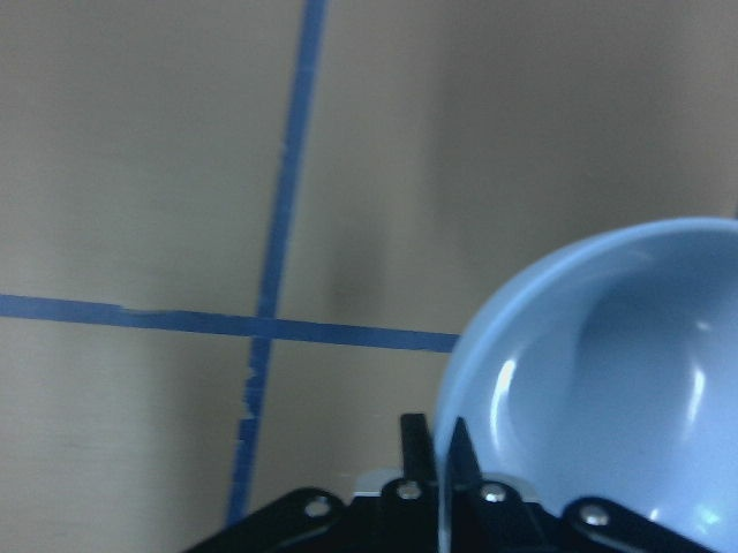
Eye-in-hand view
- What is the distance between the camera and pixel (271, 19)?
- Estimated at 24 cm.
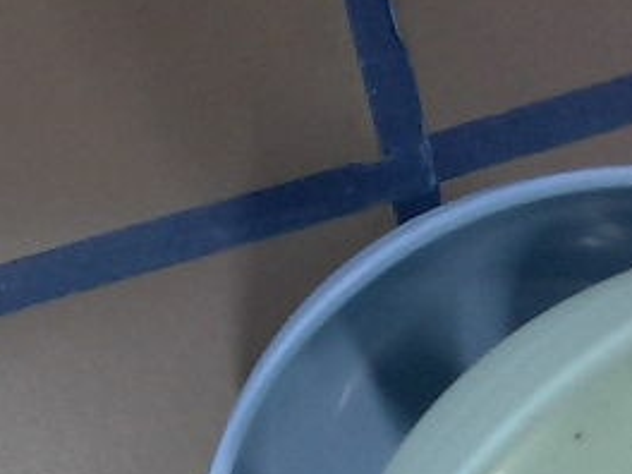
- What is the distance between the camera and pixel (353, 262)?
- Estimated at 22 cm.
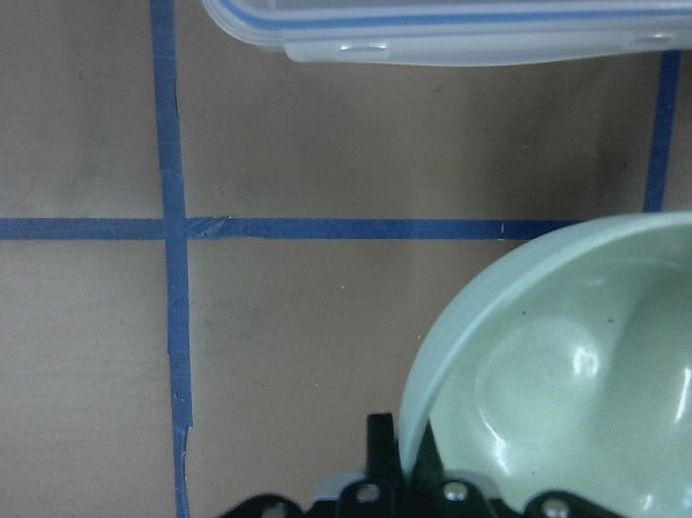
- What is the distance between the camera and pixel (607, 463)?
- Estimated at 18 cm.
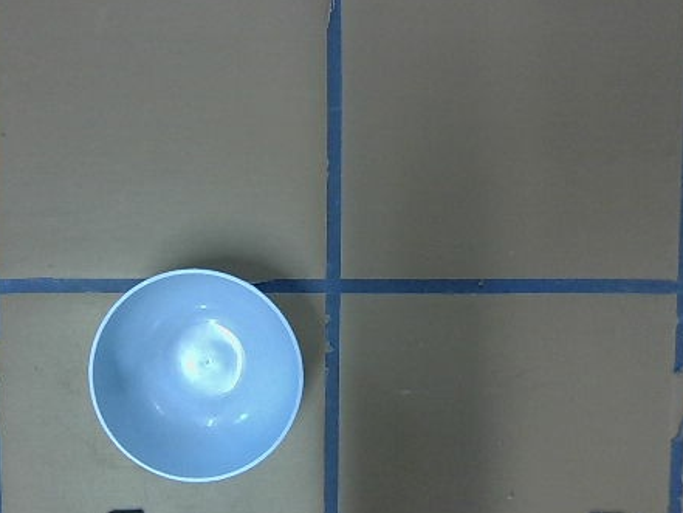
- What is the distance between the camera and pixel (648, 118)?
- Estimated at 51 cm.
